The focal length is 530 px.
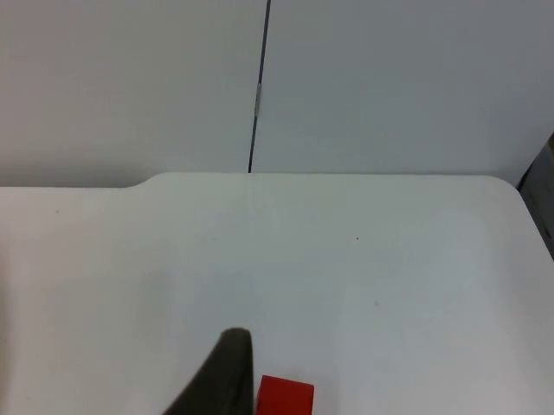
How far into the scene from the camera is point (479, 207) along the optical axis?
2.355ft

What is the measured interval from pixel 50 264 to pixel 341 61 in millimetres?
387

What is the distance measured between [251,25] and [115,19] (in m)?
0.130

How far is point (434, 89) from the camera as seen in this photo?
0.619m

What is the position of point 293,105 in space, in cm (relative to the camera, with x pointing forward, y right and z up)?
(61.7, 2.0, 13.7)

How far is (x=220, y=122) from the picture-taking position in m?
0.628

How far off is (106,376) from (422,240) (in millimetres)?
402

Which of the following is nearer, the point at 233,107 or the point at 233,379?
the point at 233,379

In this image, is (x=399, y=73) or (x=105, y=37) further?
(x=399, y=73)

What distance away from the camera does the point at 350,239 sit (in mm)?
655

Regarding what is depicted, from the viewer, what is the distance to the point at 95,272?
1.911ft

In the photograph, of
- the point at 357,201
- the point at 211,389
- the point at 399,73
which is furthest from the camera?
the point at 357,201

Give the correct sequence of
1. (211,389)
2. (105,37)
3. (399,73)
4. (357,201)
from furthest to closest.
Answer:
(357,201), (399,73), (105,37), (211,389)

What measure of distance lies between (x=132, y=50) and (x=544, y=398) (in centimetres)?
55.1

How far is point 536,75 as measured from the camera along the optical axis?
61.8 centimetres

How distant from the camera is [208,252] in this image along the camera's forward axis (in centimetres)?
61.7

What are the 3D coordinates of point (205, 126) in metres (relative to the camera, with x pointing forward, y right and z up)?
(0.631, -0.084, 0.115)

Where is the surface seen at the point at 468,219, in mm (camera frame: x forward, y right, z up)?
(702, 255, 5)

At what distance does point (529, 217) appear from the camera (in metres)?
0.716

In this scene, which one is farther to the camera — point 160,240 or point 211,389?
point 160,240

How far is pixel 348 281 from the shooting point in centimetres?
61.3

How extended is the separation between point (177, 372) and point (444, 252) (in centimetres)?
35.5

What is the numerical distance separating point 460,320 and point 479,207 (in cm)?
19.1
